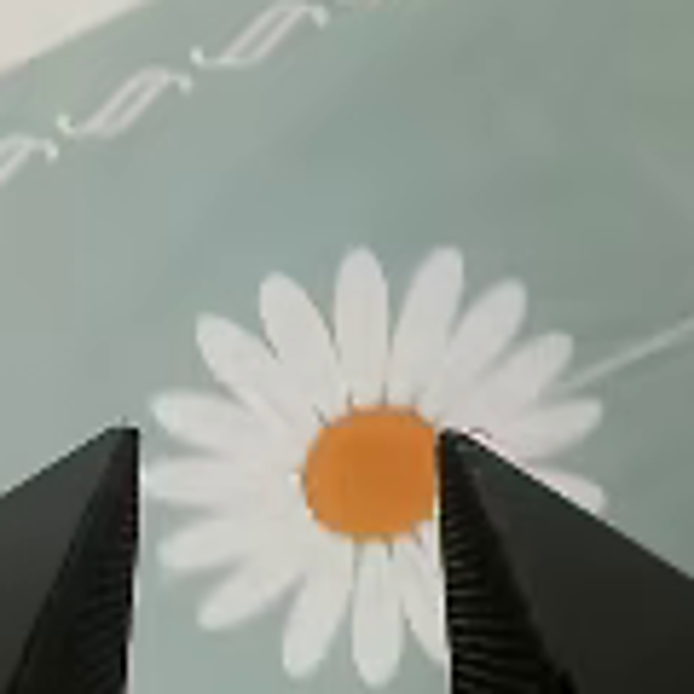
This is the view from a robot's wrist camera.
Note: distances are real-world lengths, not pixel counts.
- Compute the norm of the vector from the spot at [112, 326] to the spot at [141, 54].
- 0.066 metres
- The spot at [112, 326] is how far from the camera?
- 0.335 metres
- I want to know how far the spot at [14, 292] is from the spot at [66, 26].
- 0.065 metres
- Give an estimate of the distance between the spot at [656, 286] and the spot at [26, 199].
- 0.158 metres
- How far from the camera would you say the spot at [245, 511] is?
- 0.358 metres
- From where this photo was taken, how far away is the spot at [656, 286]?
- 0.354 metres
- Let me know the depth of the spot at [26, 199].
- 0.321 metres
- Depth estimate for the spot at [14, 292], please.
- 0.328 metres
